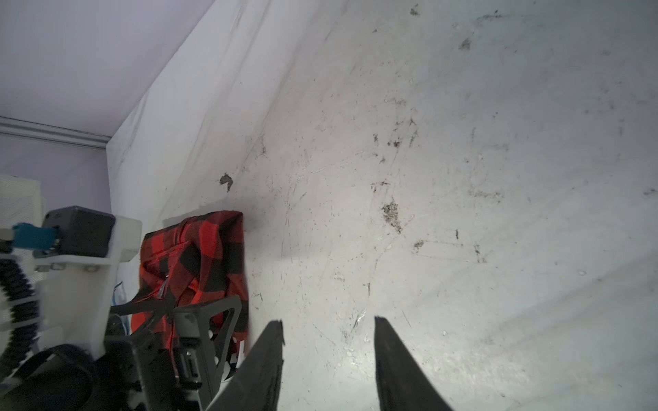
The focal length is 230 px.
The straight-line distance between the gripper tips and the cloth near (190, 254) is 28.5 centimetres.
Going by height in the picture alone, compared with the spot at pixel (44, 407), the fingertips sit higher.
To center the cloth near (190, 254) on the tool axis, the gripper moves 17.9 centimetres left and 11.6 centimetres down.
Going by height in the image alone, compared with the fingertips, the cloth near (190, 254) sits higher.
